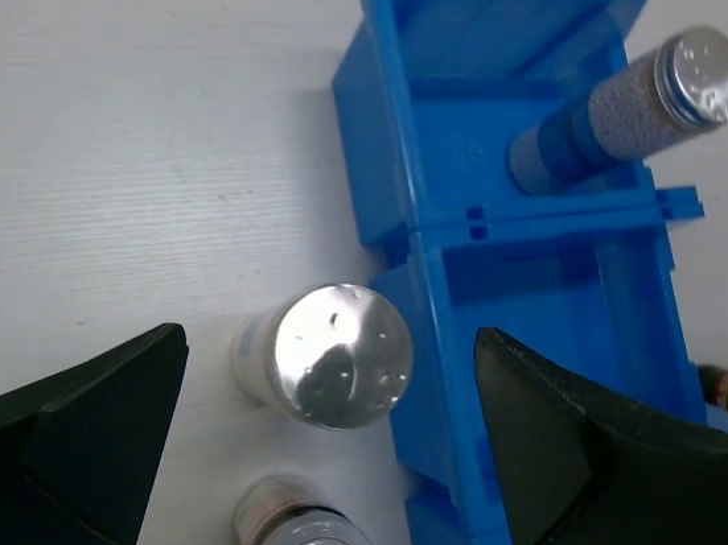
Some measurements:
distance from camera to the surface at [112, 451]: 4 in.
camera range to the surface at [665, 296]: 15 in.
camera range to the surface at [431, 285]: 10 in.
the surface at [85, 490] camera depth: 4 in.
